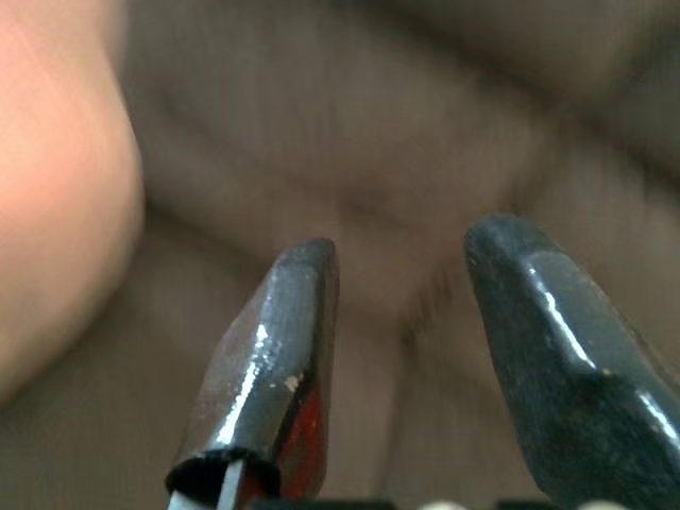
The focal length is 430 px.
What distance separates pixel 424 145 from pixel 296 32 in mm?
160

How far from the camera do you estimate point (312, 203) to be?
0.455 m

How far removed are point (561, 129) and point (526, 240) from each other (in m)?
0.409

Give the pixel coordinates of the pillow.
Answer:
[53,191]

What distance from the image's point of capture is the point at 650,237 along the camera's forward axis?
43.5cm

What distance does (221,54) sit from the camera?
15.44 inches

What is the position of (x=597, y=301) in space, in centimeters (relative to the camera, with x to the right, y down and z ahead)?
(3.7, 0.8, 6.1)

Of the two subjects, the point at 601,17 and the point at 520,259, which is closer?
the point at 520,259

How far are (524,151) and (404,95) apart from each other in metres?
0.138

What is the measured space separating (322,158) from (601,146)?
0.911ft

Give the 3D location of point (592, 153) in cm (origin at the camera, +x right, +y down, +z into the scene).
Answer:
(25.3, -9.4, 42.1)

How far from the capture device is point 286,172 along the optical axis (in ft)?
1.441

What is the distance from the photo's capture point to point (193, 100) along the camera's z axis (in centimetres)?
41.1

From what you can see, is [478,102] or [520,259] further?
[478,102]

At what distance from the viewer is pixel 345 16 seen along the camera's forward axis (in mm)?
381

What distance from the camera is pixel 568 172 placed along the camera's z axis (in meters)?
0.432

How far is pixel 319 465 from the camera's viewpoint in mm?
62
